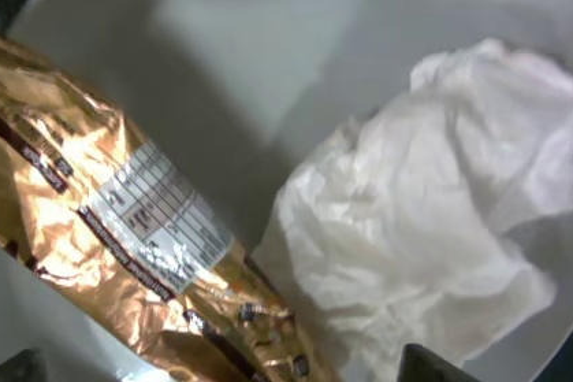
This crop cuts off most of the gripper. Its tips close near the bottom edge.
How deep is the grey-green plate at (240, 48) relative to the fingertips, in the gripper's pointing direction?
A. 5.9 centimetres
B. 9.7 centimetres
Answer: A. 5.9 centimetres
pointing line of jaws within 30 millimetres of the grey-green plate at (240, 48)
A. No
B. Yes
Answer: A. No
